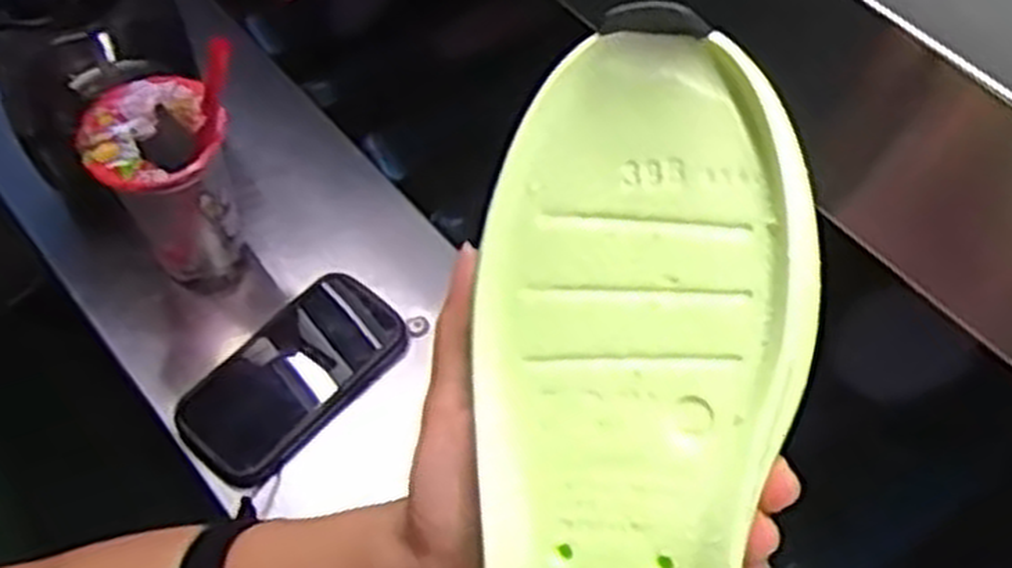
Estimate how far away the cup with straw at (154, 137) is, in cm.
71.4
